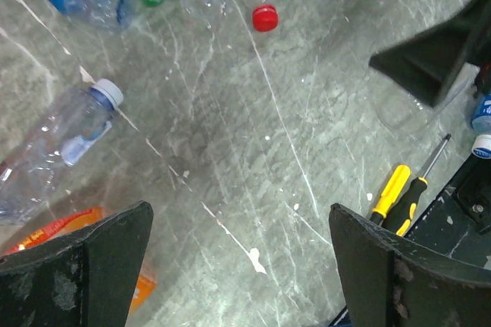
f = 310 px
Is the gripper to the right of the red cap seen at [264, 13]?
=> no
As seen in the picture, which way should the gripper move horizontally to make room between itself and the blue-capped bottle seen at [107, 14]?
=> right
